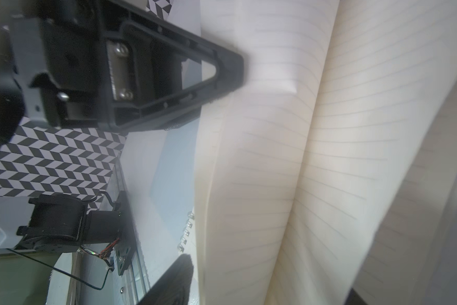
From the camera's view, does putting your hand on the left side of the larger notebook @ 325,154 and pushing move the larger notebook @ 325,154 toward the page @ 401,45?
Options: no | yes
yes
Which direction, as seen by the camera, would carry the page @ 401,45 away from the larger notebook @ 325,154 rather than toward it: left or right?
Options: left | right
right
